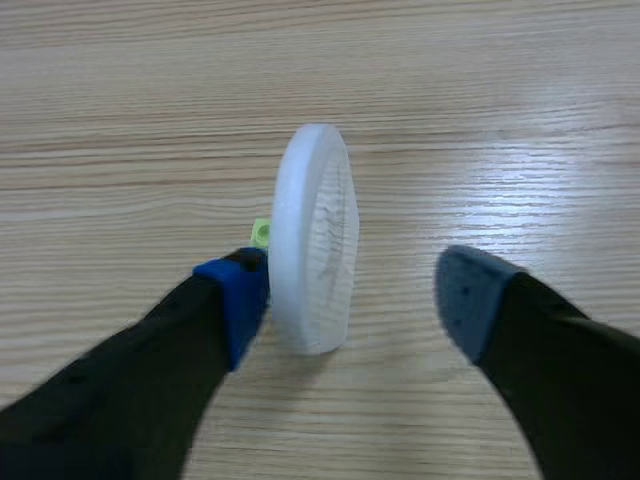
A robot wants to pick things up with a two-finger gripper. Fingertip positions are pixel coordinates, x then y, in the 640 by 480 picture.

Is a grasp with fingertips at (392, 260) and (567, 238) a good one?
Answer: No

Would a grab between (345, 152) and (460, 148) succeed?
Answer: No

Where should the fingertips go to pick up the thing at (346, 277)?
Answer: [[256, 242], [375, 246]]

